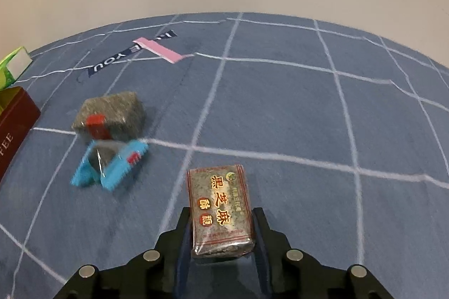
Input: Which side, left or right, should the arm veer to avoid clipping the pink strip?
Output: right
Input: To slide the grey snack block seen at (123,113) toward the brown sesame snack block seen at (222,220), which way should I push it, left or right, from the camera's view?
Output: right
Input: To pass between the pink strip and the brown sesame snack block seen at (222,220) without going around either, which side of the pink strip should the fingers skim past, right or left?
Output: right
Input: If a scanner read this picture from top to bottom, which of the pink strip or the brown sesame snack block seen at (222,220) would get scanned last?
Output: the brown sesame snack block
